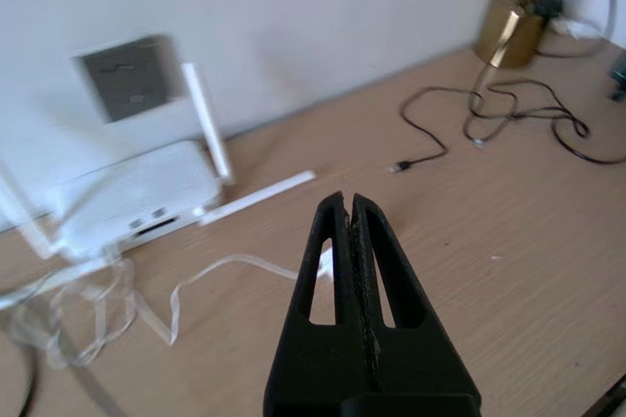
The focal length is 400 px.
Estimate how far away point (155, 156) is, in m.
0.55
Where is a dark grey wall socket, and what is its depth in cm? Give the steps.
Location: (122, 67)
Opposite edges: (94, 89), (162, 70)
Apparent span = sqrt((162 - 94)**2 + (89 - 70)**2) = 71 px
Physical span ~ 7.8 cm
Distance = focal length * physical span / apparent span = 400 * 7.8 / 71 = 43.9 cm
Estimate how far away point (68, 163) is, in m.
0.51
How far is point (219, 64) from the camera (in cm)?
52.7
